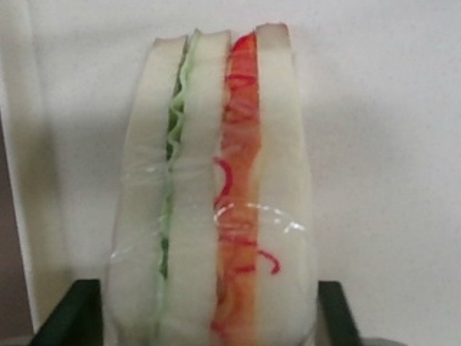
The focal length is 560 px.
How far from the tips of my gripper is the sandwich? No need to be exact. 29 mm
